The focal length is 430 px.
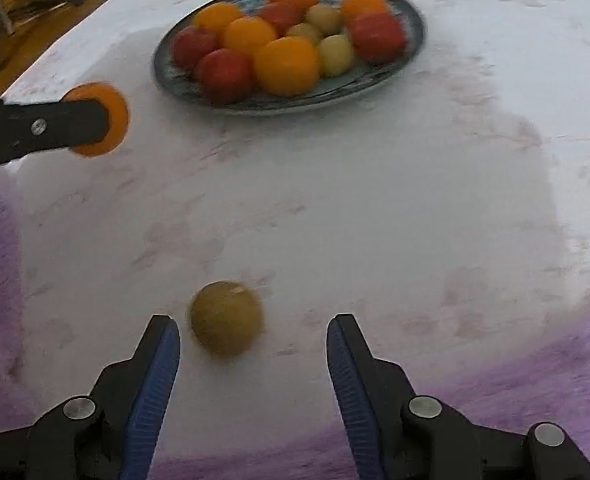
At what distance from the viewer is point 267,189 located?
0.648 feet

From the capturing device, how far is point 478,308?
5.90 inches

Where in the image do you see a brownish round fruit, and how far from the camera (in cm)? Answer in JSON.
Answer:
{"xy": [226, 317], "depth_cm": 13.8}

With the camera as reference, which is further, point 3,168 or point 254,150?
point 3,168

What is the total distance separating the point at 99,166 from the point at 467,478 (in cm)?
23.2

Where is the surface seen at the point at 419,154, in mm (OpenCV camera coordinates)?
(60, -40, 198)

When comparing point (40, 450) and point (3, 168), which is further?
point (3, 168)

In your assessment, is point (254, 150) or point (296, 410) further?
point (254, 150)

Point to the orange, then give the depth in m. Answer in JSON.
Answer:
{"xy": [119, 121], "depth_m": 0.172}

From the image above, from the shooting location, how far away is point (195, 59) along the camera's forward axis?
0.230 metres

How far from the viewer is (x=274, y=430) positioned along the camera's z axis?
0.135 m

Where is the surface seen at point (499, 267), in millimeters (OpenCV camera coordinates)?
(82, 12, 158)

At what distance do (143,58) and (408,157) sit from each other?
0.717 ft

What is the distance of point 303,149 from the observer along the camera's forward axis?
209 mm

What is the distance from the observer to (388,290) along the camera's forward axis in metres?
0.160

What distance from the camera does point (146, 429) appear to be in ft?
0.259

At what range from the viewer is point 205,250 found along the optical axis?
18.2 cm

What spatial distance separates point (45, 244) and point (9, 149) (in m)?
0.111

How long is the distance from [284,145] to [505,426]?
0.531 feet
